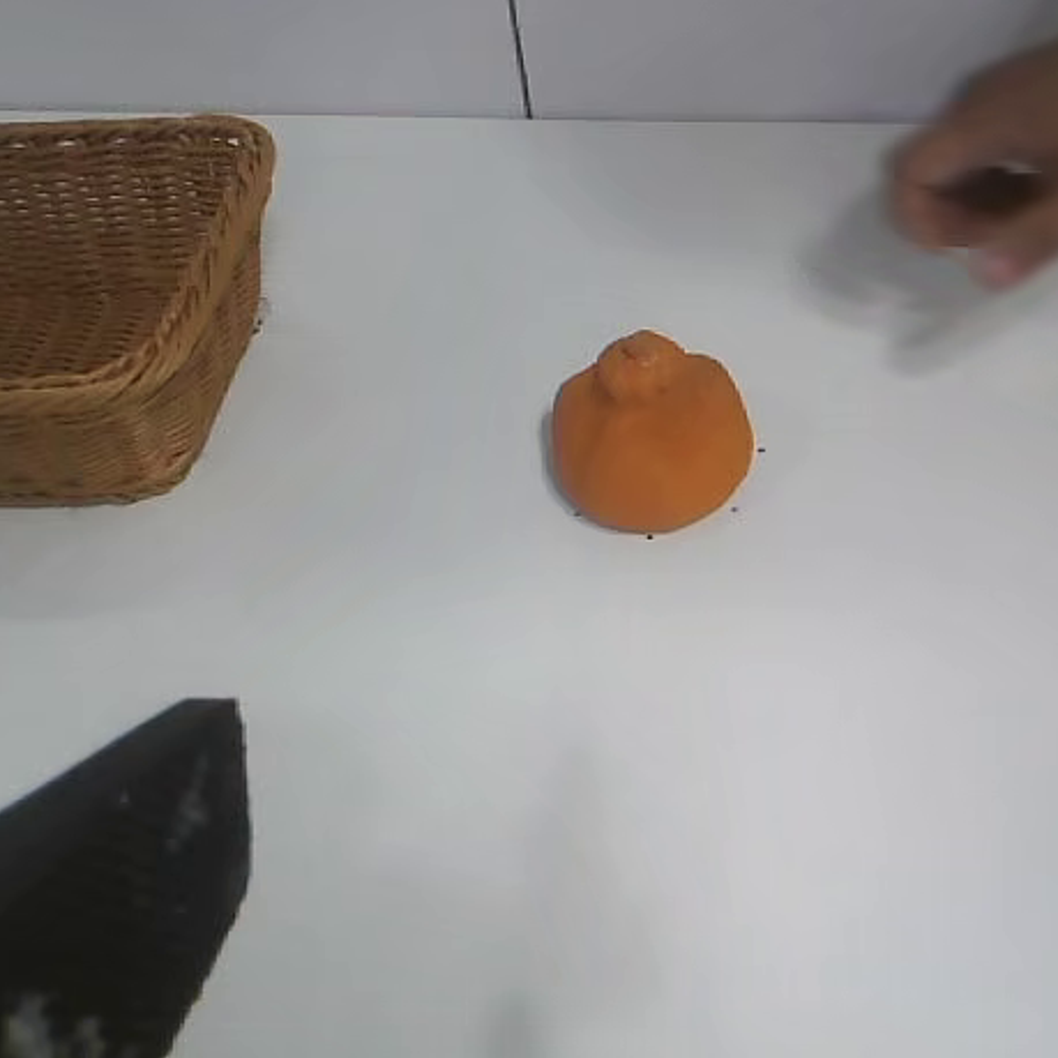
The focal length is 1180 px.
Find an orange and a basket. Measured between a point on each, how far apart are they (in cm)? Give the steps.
Orange: pixel (653, 436), depth: about 44.6 cm
Basket: pixel (74, 416), depth: about 43.3 cm
Difference across the image: about 21.0 cm
Depth difference = 44.6 - 43.3 = 1.3 cm
Straight-line distance = sqrt(difference across the image^2 + depth difference^2) = sqrt(21.0^2 + 1.3^2) = 21.0 cm
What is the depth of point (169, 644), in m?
0.430
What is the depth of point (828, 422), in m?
0.518
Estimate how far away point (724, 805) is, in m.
0.384
